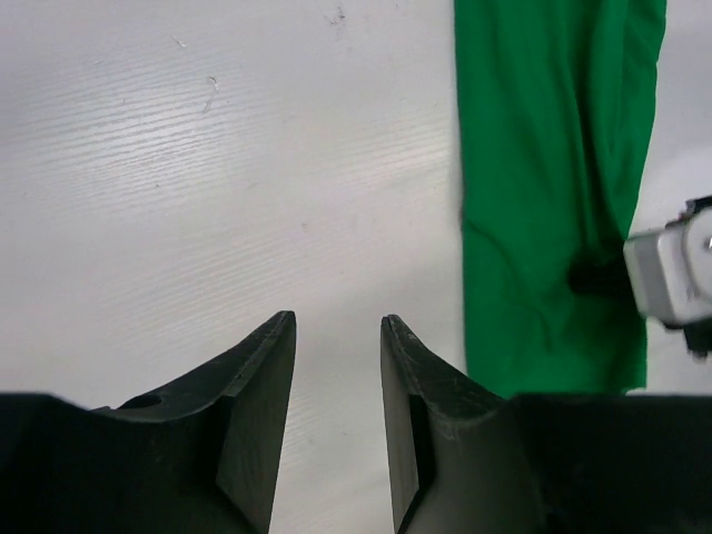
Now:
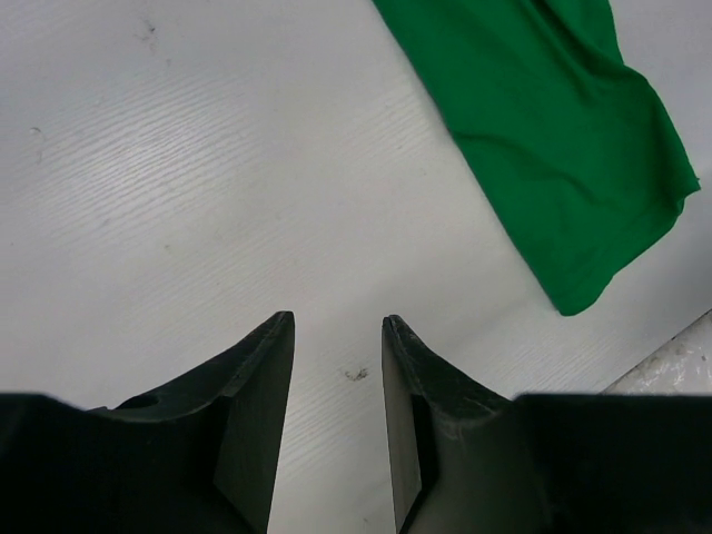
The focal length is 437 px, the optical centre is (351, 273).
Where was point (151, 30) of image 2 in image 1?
[341, 18]
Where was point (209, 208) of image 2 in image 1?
[353, 198]
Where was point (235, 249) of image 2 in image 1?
[367, 244]
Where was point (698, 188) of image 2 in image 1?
out of view
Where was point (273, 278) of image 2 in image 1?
[394, 280]
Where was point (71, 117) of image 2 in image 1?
[248, 78]
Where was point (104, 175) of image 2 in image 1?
[264, 141]
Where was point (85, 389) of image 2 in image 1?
[189, 354]
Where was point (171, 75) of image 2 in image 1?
[349, 63]
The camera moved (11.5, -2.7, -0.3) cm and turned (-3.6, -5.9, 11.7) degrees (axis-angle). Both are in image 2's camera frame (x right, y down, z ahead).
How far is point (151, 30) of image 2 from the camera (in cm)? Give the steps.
Match in image 1: (341, 18)
Lens distortion: small
With the camera's turn undone = (341, 18) rotated by (3.6, 5.9, -11.7) degrees = (330, -16)
Disparity in x = 330 - 151 = 179 px
Pixels from centre = 330 - 351 = -21 px
Depth = (focal length * move right - pixels from centre * move ahead) / disparity = (437 * 11.5 - (-21) * (-0.3)) / 179 = (5025.5 - 6.3) / 179 = 5019.2 / 179 = 28.0 cm
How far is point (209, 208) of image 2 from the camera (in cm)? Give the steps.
Match in image 1: (353, 198)
Lens distortion: small
With the camera's turn undone = (353, 198) rotated by (3.6, 5.9, -11.7) degrees = (380, 166)
Disparity in x = 380 - 209 = 171 px
Pixels from centre = 380 - 351 = 29 px
Depth = (focal length * move right - pixels from centre * move ahead) / disparity = (437 * 11.5 - 29 * (-0.3)) / 171 = (5025.5 - (-8.7)) / 171 = 5034.2 / 171 = 29.4 cm
